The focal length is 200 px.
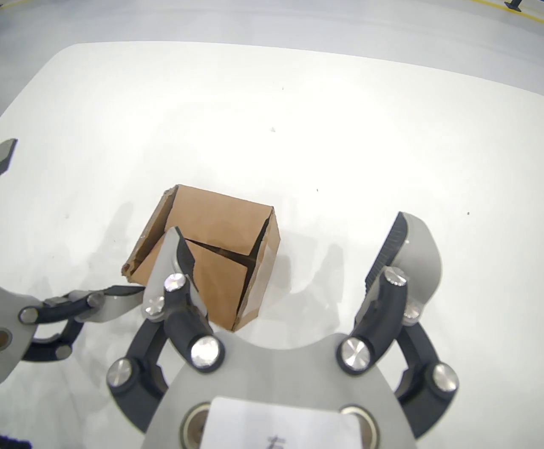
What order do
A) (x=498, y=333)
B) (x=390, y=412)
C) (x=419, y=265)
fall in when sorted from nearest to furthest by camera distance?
1. (x=390, y=412)
2. (x=419, y=265)
3. (x=498, y=333)

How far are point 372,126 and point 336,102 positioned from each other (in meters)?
0.062

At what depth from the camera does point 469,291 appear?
19.1 cm

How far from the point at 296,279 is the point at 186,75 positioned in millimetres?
359

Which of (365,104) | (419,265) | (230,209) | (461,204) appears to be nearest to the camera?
(419,265)

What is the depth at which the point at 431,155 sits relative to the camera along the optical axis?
0.250 meters

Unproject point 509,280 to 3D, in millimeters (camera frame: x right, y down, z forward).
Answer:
(229, 65, 193)

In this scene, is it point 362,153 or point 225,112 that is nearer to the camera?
point 362,153

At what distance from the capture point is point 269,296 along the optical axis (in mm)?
195

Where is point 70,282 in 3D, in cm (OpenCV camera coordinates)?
(-22.6, 7.3, 20.4)

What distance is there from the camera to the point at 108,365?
174mm

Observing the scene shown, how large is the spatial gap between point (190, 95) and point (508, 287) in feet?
1.496

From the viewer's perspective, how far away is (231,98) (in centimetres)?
30.0

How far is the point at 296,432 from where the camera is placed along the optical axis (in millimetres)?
42

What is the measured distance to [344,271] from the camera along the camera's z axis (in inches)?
7.95

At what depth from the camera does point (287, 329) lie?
18.4 centimetres

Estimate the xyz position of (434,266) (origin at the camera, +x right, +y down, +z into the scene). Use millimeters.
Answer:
(59, 20, 78)

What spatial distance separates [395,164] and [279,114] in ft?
0.539

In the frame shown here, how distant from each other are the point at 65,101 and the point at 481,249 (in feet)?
2.080

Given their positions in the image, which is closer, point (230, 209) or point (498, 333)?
point (230, 209)

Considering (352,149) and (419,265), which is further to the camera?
(352,149)

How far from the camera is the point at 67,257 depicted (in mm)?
214

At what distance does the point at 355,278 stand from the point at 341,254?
0.026m
